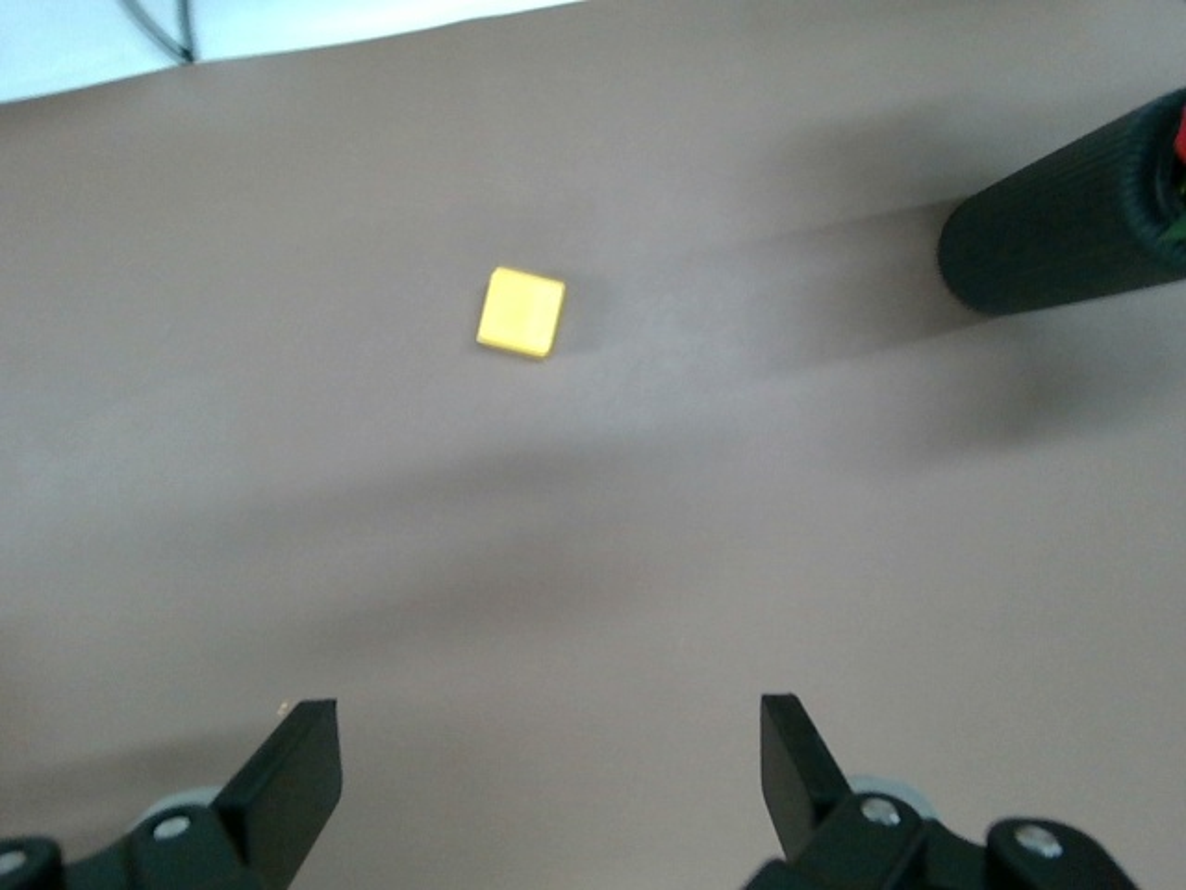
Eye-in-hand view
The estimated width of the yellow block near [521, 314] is 5 cm.
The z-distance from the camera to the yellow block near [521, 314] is 50 cm.
